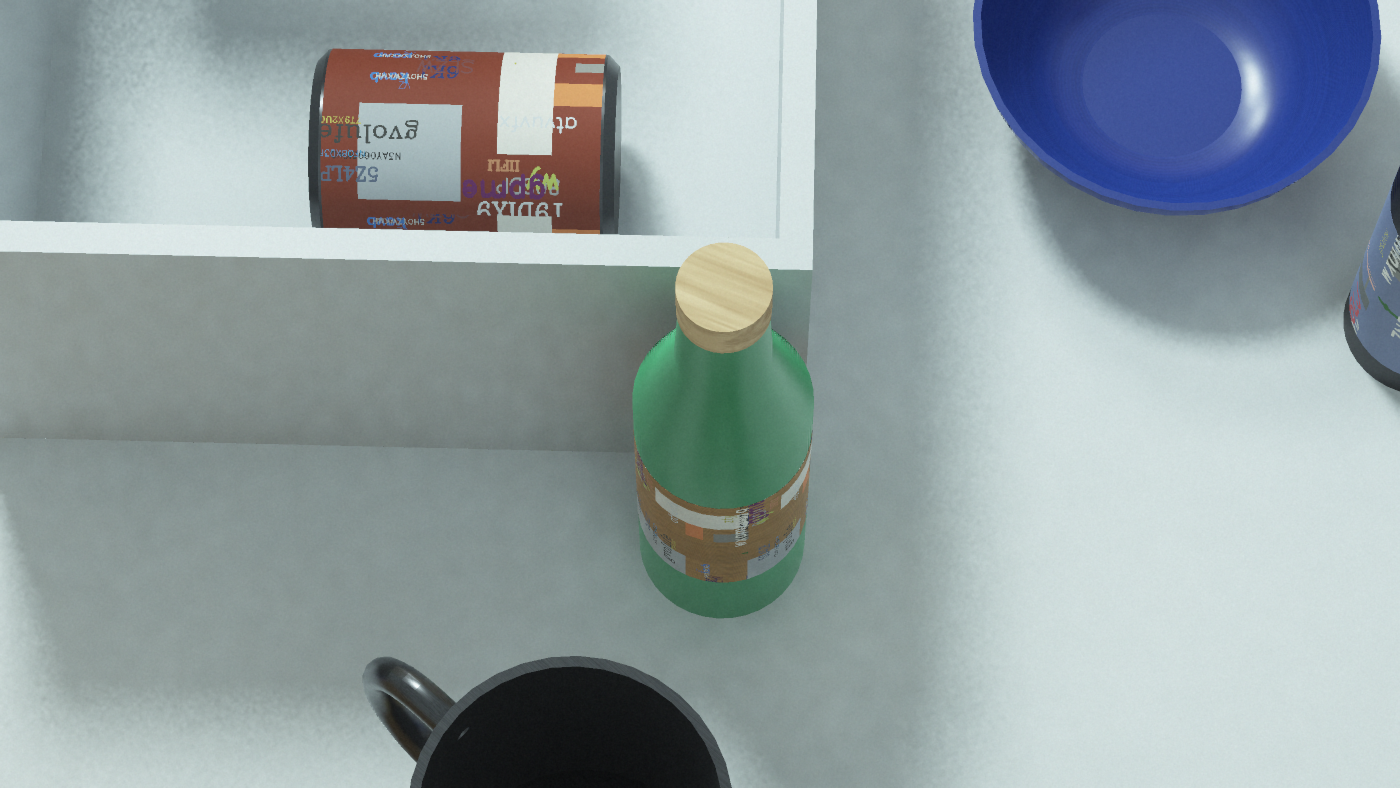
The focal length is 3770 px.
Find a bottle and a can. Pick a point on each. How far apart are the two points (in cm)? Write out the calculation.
Bottle: pixel (722, 442), depth ~ 121.6 cm
Can: pixel (465, 141), depth ~ 134.8 cm
Gap in the image plane ~ 14.0 cm
Depth gap = 134.8 - 121.6 = 13.2 cm
Distance = sqrt(gap in the image plane**2 + depth gap**2) = sqrt(14.0**2 + 13.2**2) = 19.2 cm
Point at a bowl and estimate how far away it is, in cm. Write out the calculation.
Location: (1179, 92)
Edge pixels: (997, 108), (1363, 108)
Size in the image = 1363 - 997 = 366 px
Real size ~ 13.4 cm
Distance from the camera = focal length * real size / size in the image = 3770 * 13.4 / 366 = 138.0 cm
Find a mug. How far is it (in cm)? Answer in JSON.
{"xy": [547, 728], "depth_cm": 106.9}
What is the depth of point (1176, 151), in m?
1.424
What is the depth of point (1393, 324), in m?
1.348
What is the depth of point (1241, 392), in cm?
139.2
